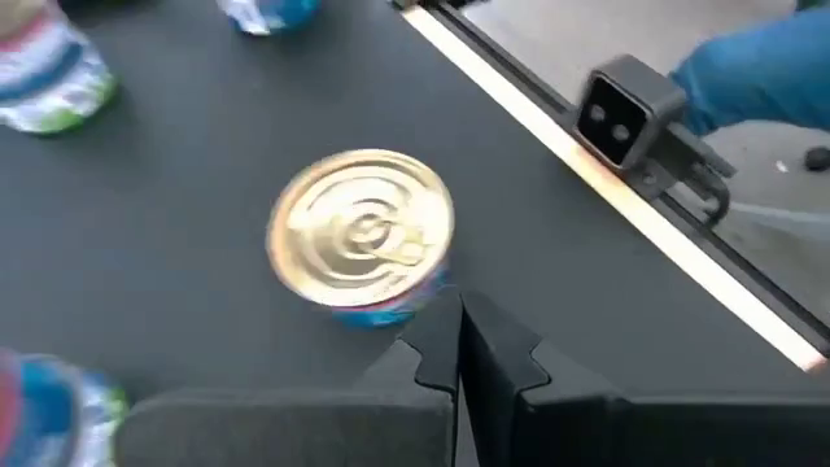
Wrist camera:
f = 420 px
Would the gold-topped tin @ (361, 226) go between two walls 170mm apart? yes
What's the z-distance of the gold-topped tin @ (361, 226) from the camera? A rough figure will do. Tell me briefly. About 203mm from the camera.
